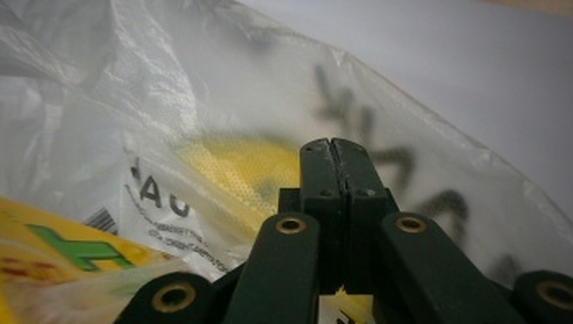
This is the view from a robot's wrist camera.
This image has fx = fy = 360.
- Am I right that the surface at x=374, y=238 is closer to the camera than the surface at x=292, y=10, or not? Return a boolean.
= true
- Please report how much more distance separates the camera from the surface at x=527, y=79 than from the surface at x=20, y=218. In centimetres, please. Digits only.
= 6.9
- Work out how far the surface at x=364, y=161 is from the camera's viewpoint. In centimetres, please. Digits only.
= 9.6
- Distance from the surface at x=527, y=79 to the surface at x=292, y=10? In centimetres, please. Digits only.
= 14.5
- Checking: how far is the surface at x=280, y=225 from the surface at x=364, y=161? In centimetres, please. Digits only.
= 3.4
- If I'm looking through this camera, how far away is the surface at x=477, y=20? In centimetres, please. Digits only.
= 19.0
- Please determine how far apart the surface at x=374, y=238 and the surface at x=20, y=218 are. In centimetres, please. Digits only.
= 9.0
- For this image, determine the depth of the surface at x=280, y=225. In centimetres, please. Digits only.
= 7.5
